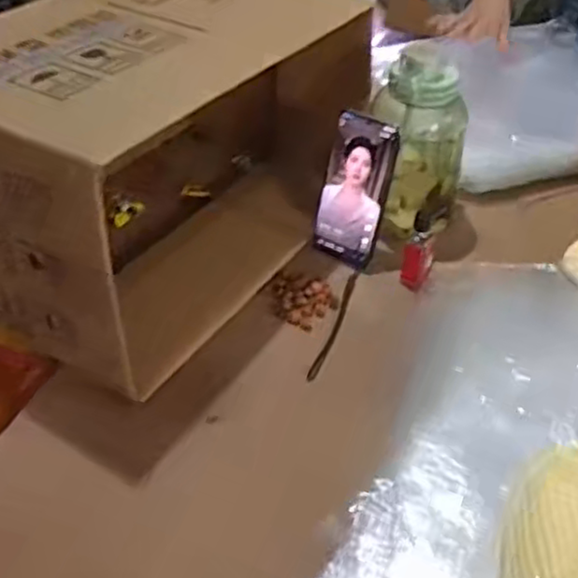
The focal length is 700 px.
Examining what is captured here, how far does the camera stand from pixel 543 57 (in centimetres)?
114.3

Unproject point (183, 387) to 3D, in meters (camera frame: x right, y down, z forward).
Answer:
(-0.092, 0.085, 0.660)

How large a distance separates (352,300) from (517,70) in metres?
0.66

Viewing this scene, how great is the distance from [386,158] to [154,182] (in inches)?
12.02

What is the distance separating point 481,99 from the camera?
3.839 ft

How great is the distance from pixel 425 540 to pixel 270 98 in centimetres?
54.2

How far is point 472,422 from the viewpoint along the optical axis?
0.58m

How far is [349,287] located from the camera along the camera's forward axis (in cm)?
74.7

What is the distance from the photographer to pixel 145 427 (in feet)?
2.09

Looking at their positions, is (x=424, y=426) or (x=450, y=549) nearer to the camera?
(x=450, y=549)

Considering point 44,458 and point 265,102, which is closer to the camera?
point 44,458

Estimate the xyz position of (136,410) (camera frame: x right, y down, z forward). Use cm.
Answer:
(-12.8, 10.0, 63.7)

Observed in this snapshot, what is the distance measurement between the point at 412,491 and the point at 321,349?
0.20 m

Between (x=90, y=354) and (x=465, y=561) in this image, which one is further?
(x=90, y=354)

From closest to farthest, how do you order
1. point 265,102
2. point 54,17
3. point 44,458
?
point 44,458 → point 54,17 → point 265,102

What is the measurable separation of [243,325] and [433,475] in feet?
0.80

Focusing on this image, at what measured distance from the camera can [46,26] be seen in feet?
2.15

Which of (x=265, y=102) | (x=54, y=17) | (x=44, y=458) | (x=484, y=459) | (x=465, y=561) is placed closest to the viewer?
(x=465, y=561)

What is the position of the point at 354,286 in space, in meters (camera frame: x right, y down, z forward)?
(0.071, -0.005, 0.747)

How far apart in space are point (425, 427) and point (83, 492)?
0.28 m

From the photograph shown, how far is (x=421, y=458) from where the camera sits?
55.8cm

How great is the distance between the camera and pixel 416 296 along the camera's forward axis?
0.74m

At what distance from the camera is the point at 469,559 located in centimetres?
49.6
